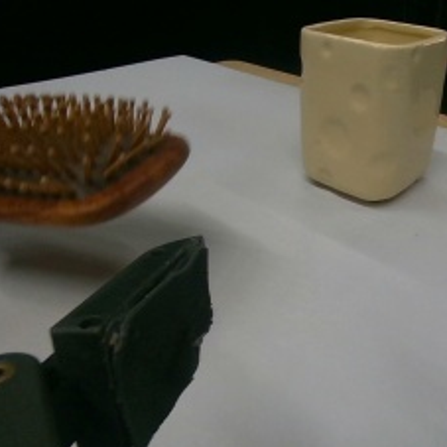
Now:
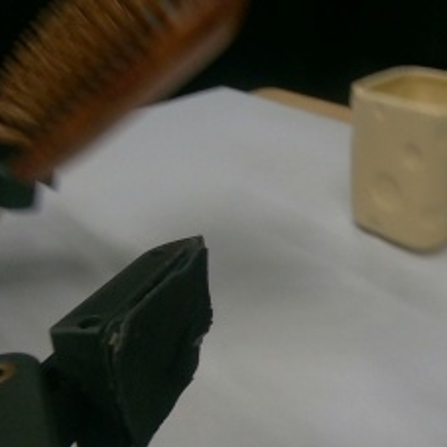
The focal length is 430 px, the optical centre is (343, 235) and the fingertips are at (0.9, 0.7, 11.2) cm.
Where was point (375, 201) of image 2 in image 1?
[325, 151]
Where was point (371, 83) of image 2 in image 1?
[320, 26]
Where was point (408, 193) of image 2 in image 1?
[357, 137]
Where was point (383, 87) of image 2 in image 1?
[333, 31]
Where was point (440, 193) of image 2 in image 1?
[389, 139]
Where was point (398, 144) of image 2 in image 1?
[346, 85]
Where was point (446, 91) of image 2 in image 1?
[398, 36]
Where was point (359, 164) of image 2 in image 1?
[307, 110]
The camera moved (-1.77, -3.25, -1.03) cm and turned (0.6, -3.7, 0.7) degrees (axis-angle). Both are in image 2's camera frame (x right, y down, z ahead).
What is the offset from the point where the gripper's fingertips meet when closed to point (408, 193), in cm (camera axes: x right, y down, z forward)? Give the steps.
Same point in image 1: (357, 137)
Lens distortion: small
Without the rotation = (357, 137) rotated by (-0.6, 3.7, -0.7) degrees = (384, 141)
Parallax in y = 141 − 193 = -52 px
Pixels from centre = 141 − 235 = -94 px
Depth = (focal length × move down − pixels from centre × move ahead) ÷ parallax = (430 × (-3.25) − (-94) × (-1.03)) ÷ (-52) = (-1397.5 − 96.82) ÷ (-52) = -1494.32 ÷ (-52) = 28.7 cm
Right of the camera = (x − centre x) × depth ÷ focal length = (408 − 343) × 28.7 ÷ 430 = 4.3 cm
Down from the camera = (y − centre y) × depth ÷ focal length = (193 − 235) × 28.7 ÷ 430 = -2.8 cm
Offset = (right, down, depth) − fingertips = (4.3, -2.8, 28.7) − (0.9, 0.7, 11.2) = (3.4, -3.5, 17.5) cm
Would closing now pinch that exact spot? no
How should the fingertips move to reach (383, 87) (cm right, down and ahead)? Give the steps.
Same point in image 1: (333, 31)
Lens distortion: small
Without the rotation = (333, 31) rotated by (-0.6, 3.7, -0.7) degrees = (358, 36)
Parallax in y = 36 − 87 = -51 px
Pixels from centre = 36 − 235 = -199 px
Depth = (focal length × move down − pixels from centre × move ahead) ÷ parallax = (430 × (-3.25) − (-199) × (-1.03)) ÷ (-51) = (-1397.5 − 204.97) ÷ (-51) = -1602.47 ÷ (-51) = 31.4 cm
Right of the camera = (x − centre x) × depth ÷ focal length = (383 − 343) × 31.4 ÷ 430 = 2.9 cm
Down from the camera = (y − centre y) × depth ÷ focal length = (87 − 235) × 31.4 ÷ 430 = -10.8 cm
Offset = (right, down, depth) − fingertips = (2.9, -10.8, 31.4) − (0.9, 0.7, 11.2) = (2.0, -11.5, 20.2) cm
Would closing now pinch that exact spot? no
